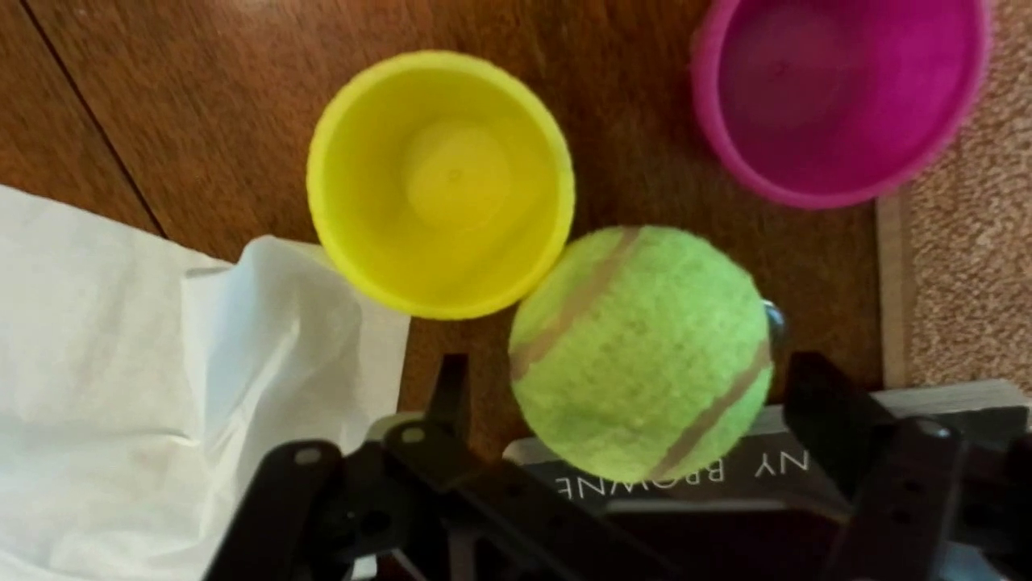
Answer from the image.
The breadth of the yellow-green tennis ball is about 2.2 in.
The camera is separated from the magenta cup near (782,72) by 6.0 in.
The yellow cup near (455,174) has a depth from the camera of 6.3 in.
